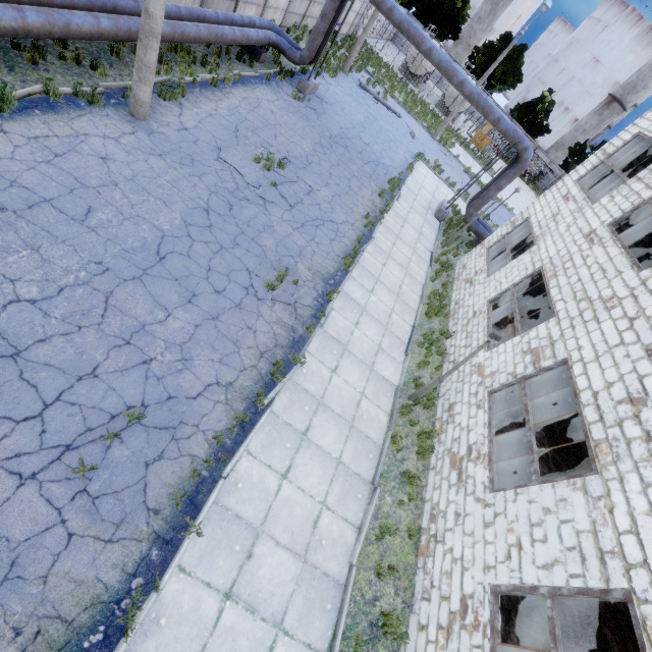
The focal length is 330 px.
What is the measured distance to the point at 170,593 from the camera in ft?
15.6

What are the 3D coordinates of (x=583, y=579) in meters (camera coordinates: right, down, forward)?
(3.70, 3.64, 4.69)

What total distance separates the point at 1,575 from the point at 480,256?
17.2 metres

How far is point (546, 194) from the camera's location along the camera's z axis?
45.6ft

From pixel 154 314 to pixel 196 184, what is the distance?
4728mm

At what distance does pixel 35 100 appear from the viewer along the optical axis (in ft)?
26.1

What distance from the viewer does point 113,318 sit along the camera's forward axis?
249 inches

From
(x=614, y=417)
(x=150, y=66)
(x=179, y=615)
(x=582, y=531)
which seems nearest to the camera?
(x=179, y=615)

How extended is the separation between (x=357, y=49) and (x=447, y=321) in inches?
873

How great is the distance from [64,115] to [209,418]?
851 centimetres

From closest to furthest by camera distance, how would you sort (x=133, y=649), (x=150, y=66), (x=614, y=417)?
(x=133, y=649) < (x=614, y=417) < (x=150, y=66)

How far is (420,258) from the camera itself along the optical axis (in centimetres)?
1519

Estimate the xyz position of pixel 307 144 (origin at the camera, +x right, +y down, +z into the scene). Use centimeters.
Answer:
(-86, -831, 1490)

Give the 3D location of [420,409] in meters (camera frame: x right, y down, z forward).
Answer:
(2.83, 2.50, 9.80)

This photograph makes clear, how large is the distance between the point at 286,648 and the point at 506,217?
33072 mm

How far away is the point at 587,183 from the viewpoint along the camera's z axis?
13242 mm

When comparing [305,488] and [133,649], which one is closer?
[133,649]

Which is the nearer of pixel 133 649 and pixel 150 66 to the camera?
pixel 133 649

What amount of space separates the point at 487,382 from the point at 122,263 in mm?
9591

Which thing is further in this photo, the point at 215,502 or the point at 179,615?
the point at 215,502

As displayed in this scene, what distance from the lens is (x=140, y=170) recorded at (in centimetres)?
862

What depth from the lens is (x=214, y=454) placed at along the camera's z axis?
6.05 m

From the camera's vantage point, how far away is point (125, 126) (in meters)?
9.17
